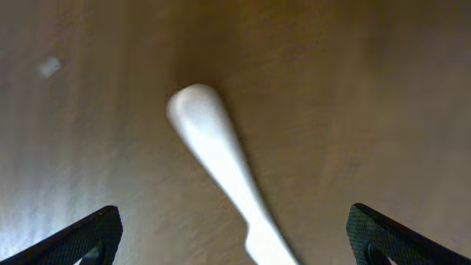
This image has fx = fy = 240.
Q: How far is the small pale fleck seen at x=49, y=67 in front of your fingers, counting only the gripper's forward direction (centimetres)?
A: 3.7 centimetres
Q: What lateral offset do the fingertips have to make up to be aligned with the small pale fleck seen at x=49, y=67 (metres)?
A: 0.082 metres left
